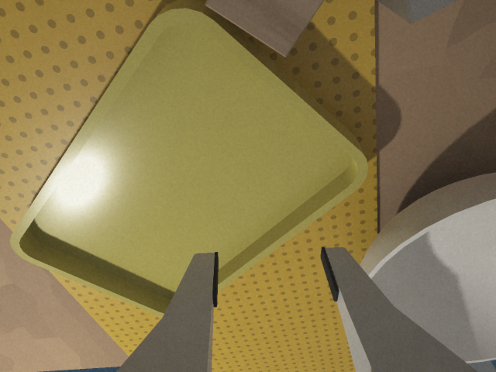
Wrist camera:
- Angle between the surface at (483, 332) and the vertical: 25°
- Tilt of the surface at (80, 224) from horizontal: 0°
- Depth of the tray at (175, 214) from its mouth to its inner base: 0.013 m
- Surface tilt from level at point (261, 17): 0°
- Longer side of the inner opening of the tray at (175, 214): 0.181 m
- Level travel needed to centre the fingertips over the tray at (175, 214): 0.066 m
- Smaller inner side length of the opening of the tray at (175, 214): 0.119 m
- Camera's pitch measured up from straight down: 38°
